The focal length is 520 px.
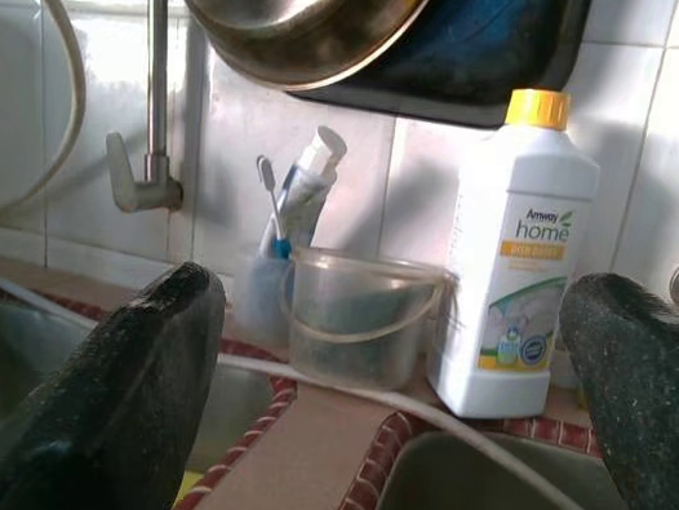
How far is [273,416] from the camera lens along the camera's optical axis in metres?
0.343

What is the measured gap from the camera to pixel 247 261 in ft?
1.420

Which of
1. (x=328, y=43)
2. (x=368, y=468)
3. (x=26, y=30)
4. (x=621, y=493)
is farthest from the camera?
(x=26, y=30)

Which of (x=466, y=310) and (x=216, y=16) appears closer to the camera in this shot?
(x=466, y=310)

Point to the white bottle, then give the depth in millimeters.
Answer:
[509, 253], 332 millimeters

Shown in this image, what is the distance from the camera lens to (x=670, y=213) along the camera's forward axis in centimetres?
38.6

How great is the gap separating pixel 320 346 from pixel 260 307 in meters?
0.090

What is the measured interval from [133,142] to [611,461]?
52.7 centimetres

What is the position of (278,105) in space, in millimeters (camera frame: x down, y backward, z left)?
(-134, -470, 55)

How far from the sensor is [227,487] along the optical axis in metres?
0.267

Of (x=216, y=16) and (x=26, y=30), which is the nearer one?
(x=216, y=16)

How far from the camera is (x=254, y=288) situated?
43.2cm

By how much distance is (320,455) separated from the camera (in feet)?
0.991

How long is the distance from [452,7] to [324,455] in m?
0.307

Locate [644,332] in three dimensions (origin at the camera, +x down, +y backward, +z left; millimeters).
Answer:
(11, -74, -45)

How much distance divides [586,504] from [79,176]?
1.806 feet

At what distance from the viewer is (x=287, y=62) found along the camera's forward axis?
406mm

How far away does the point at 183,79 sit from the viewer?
0.494 metres
